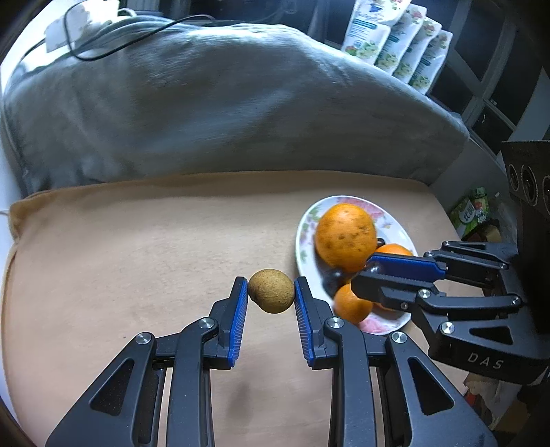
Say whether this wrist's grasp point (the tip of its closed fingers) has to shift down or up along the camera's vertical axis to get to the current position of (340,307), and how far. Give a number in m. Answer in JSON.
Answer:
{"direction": "down", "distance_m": 0.034}

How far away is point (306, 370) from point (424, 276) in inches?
5.36

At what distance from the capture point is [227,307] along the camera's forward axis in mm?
91

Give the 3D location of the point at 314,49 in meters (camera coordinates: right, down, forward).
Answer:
(0.046, -0.189, 0.161)

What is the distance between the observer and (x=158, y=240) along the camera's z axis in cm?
21.2

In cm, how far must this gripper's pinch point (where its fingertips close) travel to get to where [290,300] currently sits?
2.3

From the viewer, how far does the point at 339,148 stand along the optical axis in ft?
0.909

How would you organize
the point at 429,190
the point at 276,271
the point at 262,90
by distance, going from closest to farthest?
the point at 276,271 < the point at 262,90 < the point at 429,190

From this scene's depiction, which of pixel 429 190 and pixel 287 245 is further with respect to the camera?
pixel 429 190

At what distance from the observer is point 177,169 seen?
22.8 cm

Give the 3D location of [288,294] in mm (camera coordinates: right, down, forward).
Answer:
(10, 35, 110)

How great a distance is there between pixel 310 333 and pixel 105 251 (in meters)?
0.233

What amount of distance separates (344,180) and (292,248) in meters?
0.158

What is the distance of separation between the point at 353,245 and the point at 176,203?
0.685 feet

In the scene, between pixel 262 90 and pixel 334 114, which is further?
pixel 334 114

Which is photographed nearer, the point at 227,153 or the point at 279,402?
the point at 279,402

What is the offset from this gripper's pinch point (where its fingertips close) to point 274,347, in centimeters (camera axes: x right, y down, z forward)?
(0.4, 7.7, 4.9)

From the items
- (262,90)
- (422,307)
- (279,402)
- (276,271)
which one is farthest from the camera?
(262,90)

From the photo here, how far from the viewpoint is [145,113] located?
163 mm

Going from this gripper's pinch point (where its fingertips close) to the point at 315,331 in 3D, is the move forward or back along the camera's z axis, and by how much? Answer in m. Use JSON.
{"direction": "back", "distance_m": 0.055}

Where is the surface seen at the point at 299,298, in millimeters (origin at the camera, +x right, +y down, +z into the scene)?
(14, 34, 100)

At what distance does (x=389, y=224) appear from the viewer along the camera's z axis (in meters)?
0.269

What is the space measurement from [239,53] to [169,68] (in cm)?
6.9

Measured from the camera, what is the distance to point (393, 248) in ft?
0.672

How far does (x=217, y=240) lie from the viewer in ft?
0.755

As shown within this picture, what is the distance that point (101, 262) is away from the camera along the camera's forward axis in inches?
7.05

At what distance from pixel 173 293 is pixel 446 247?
0.804ft
